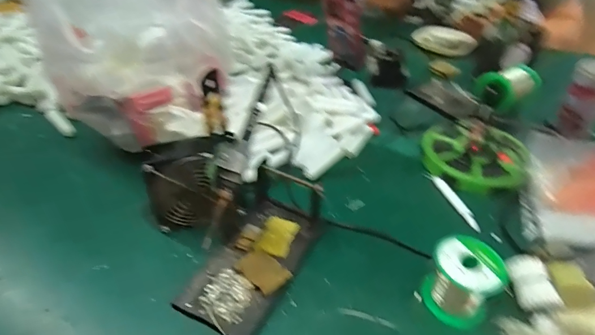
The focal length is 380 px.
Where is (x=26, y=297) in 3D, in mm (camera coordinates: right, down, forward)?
(-584, 280, 824)

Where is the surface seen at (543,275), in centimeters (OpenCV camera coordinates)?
(27.3, 12.0, 42.4)

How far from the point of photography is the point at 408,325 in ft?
1.368

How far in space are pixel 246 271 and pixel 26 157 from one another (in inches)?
19.17

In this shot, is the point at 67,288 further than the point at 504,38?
Yes

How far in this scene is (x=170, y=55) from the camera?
55.9 cm

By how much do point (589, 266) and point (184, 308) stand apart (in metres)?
0.484

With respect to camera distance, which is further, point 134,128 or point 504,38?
point 504,38

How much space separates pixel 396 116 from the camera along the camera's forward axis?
0.747 meters

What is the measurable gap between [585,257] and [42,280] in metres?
0.972

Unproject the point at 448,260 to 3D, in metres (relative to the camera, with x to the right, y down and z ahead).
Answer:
(0.159, 0.098, 0.404)

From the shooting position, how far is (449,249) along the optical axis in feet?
1.345

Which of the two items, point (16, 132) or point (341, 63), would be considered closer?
point (16, 132)

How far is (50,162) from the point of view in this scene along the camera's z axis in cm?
67.1

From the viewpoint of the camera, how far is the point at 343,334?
1.342 ft

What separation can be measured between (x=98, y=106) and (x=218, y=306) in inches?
13.23

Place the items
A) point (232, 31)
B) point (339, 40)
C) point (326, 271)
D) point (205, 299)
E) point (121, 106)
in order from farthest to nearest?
point (232, 31)
point (339, 40)
point (121, 106)
point (326, 271)
point (205, 299)

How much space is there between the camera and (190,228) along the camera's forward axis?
1.681 ft

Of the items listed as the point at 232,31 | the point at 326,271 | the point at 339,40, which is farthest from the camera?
the point at 232,31

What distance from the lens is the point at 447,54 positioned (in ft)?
3.155

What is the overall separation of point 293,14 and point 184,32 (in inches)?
26.44

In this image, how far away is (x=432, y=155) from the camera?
0.617m

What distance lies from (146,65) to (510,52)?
691 millimetres
